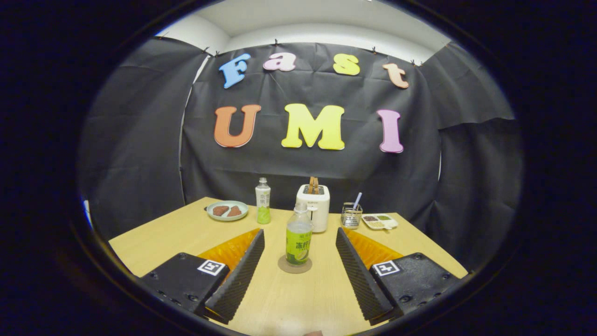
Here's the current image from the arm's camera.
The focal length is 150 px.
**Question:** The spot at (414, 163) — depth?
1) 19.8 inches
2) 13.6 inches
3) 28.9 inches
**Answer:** 3

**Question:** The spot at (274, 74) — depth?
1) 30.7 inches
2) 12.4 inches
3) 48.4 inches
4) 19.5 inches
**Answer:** 1

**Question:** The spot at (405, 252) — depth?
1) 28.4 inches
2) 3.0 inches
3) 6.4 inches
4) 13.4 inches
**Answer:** 4

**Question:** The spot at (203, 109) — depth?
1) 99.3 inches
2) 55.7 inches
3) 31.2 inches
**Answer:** 3

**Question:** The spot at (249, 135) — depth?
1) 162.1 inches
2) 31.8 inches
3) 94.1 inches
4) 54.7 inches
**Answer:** 2

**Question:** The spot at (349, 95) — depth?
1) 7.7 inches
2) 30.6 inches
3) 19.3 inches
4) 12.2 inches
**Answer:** 2

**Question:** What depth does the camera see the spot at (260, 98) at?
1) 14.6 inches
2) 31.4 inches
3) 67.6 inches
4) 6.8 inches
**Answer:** 2

